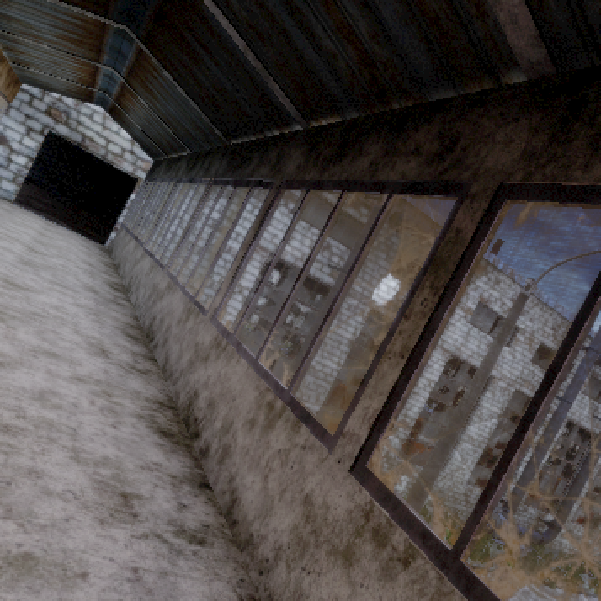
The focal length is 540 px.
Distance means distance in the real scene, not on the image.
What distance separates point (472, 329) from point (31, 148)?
54.1ft

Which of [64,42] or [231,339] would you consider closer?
[231,339]

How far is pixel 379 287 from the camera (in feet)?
67.3

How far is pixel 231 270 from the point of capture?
5564 mm

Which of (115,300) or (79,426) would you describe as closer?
(79,426)

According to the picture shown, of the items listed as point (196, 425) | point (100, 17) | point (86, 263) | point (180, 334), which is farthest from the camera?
point (86, 263)

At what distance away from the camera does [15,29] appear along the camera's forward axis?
9.79 m

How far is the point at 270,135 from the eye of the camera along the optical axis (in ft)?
21.8

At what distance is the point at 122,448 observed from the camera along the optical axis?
3.71 metres

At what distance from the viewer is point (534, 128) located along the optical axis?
2.41 metres

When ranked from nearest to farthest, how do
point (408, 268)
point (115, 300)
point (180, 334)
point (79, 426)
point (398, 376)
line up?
point (398, 376), point (79, 426), point (180, 334), point (115, 300), point (408, 268)

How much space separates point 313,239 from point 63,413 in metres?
15.8

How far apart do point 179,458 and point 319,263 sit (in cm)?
1583

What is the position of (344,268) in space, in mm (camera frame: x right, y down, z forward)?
(1624, -1025, 18737)

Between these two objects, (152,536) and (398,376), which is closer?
(398,376)

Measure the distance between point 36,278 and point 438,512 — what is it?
21.3m

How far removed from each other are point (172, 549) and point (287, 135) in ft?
14.5

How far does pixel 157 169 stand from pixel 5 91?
11.3ft

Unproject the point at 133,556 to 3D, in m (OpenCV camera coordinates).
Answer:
(-0.76, 1.21, 2.57)

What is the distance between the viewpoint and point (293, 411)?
126 inches

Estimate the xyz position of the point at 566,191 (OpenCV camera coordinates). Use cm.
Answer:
(108, -44, 208)

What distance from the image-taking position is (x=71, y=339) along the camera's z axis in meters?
5.79

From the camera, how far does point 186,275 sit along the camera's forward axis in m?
18.1
